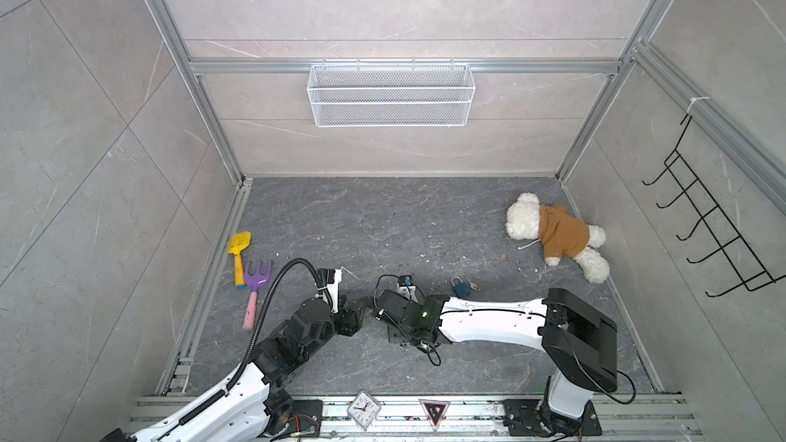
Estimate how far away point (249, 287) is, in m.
0.95
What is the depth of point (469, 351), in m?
0.85
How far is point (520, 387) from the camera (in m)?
0.80
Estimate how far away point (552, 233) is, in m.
0.98
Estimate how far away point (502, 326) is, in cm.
51.0
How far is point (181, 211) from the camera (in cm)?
93.5
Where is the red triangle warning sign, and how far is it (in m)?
(434, 410), 0.754 m
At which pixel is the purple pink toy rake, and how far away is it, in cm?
(259, 279), 95.7 cm
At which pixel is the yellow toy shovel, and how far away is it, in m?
(240, 241), 1.033 m
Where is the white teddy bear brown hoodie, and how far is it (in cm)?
(560, 234), 97.8 cm
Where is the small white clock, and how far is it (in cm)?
(364, 410), 74.7 cm
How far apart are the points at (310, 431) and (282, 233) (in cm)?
55.6
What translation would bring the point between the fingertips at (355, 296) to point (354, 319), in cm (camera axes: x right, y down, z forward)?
0.5, 2.4, -8.9
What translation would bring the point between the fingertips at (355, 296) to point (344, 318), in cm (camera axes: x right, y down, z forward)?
-1.5, 1.8, -10.4
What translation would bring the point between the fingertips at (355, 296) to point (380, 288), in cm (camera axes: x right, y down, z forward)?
5.8, 1.5, 14.4
